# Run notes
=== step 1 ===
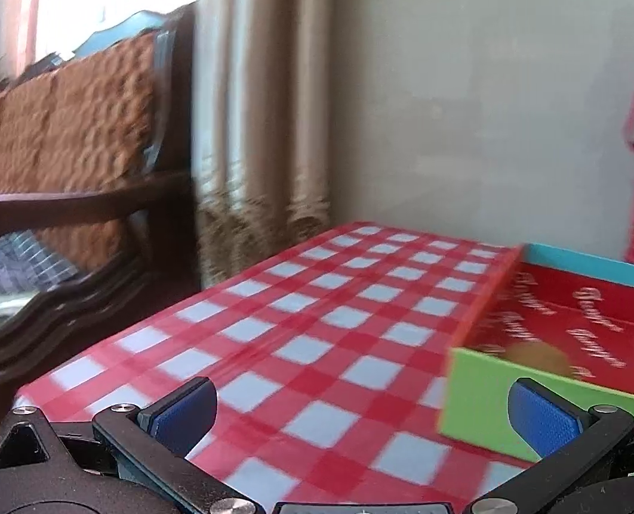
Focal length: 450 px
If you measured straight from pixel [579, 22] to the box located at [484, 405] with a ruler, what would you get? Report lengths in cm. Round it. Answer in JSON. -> {"answer_cm": 55}
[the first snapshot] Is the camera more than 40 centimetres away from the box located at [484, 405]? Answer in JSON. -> {"answer": false}
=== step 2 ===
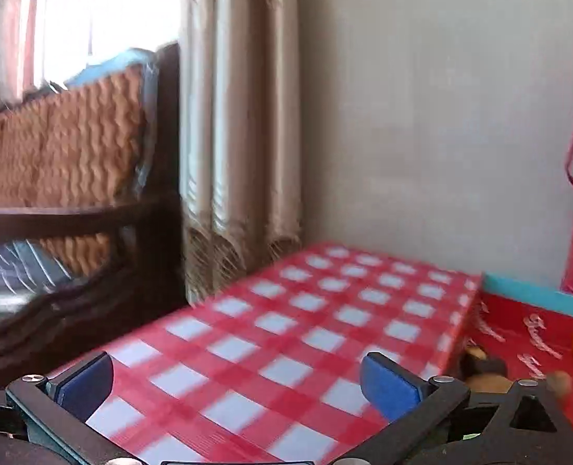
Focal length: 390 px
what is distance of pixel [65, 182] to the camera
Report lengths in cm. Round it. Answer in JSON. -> {"answer_cm": 83}
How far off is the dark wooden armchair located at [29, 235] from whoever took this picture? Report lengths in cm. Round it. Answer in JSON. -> {"answer_cm": 46}
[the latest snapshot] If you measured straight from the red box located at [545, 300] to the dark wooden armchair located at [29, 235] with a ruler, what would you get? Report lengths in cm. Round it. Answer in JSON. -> {"answer_cm": 65}
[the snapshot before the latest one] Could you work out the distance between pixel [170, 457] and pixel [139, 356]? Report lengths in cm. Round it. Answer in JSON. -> {"answer_cm": 25}
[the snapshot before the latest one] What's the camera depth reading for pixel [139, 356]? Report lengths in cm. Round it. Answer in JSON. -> {"answer_cm": 30}
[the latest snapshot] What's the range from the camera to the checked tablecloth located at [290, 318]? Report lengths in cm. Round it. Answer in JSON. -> {"answer_cm": 38}
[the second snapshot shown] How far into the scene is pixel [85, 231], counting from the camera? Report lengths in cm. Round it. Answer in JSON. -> {"answer_cm": 55}
